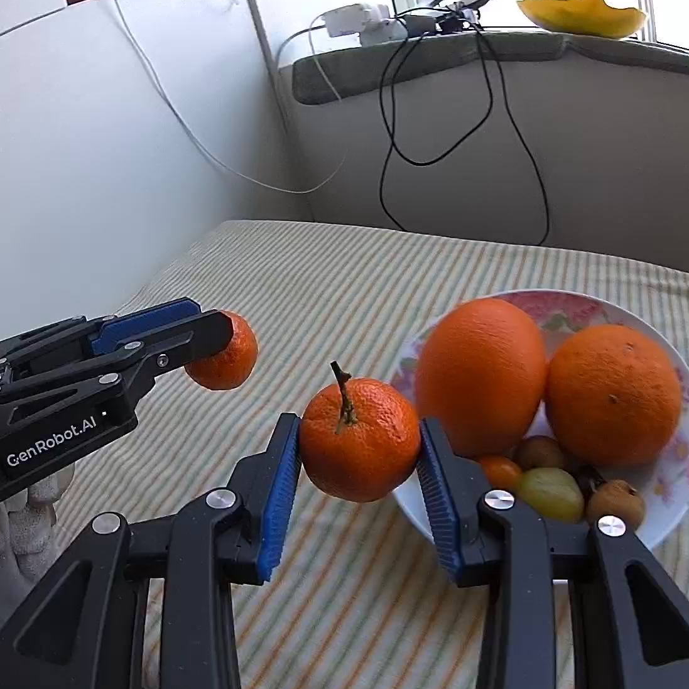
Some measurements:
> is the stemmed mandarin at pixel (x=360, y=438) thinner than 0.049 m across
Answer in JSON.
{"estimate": true}
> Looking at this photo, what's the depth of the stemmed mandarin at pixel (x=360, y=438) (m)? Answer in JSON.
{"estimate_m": 0.10}
